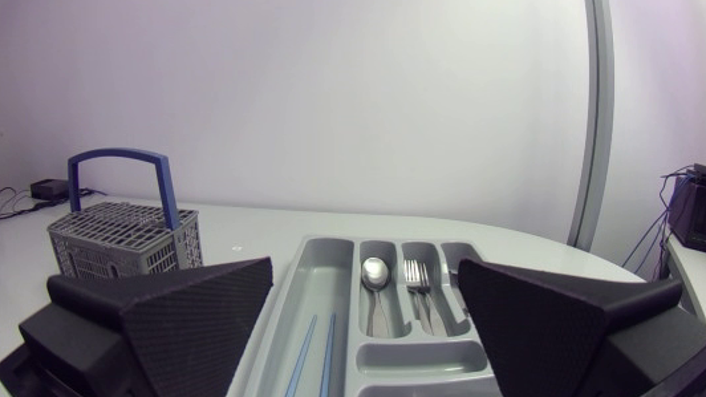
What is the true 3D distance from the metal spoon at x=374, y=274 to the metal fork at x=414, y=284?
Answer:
about 6.3 cm
